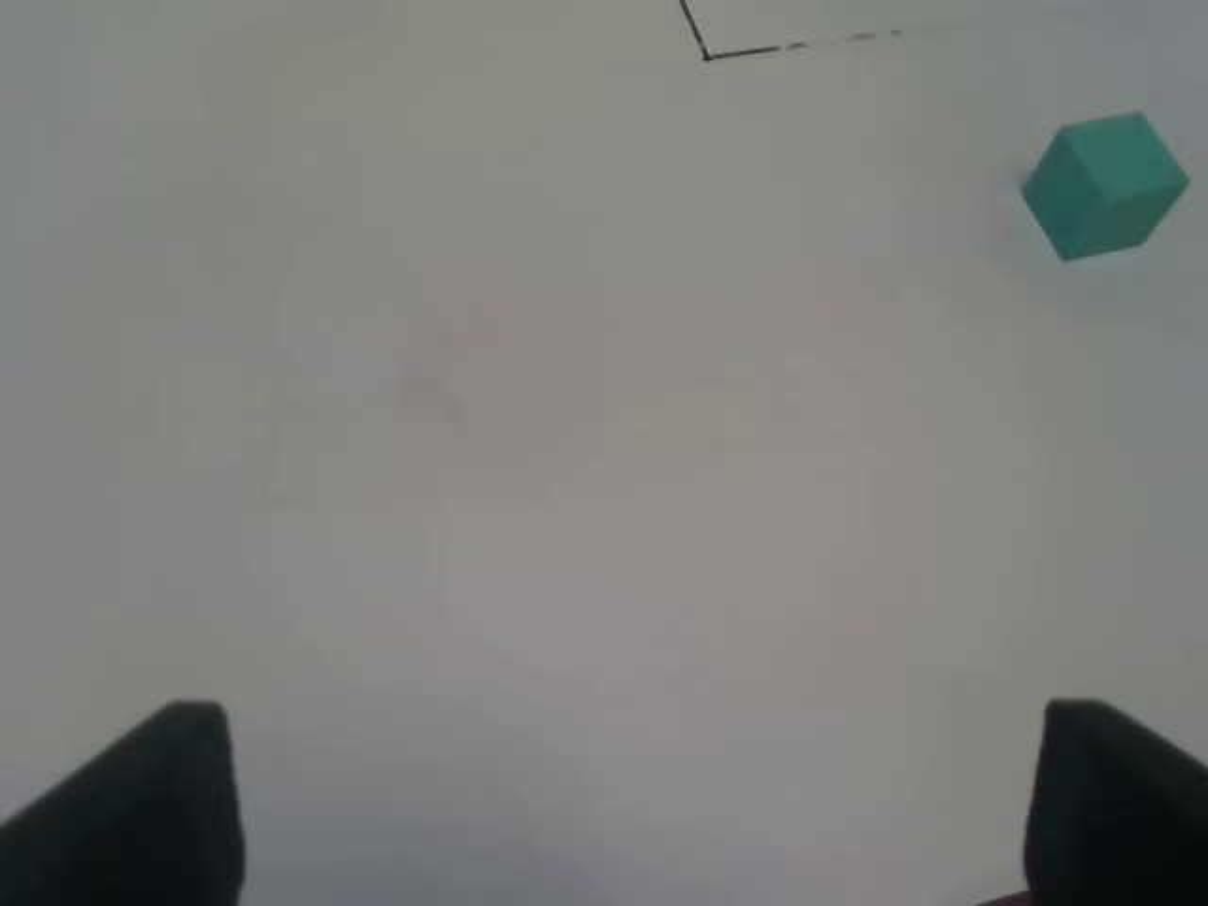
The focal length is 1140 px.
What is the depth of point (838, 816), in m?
0.352
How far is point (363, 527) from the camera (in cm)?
38.5
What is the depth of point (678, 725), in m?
0.361
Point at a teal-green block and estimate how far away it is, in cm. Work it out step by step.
Location: (1105, 184)
Edge pixels: (1066, 124), (1140, 245)
Size in pixels = √((1140 - 1066)² + (245 - 124)²) = 142 px
True size ≈ 5.9 cm
Depth = focal length · true size / size in pixels = 1140 · 5.9 / 142 = 47.4 cm
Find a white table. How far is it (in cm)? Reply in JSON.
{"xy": [569, 378], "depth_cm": 42.2}
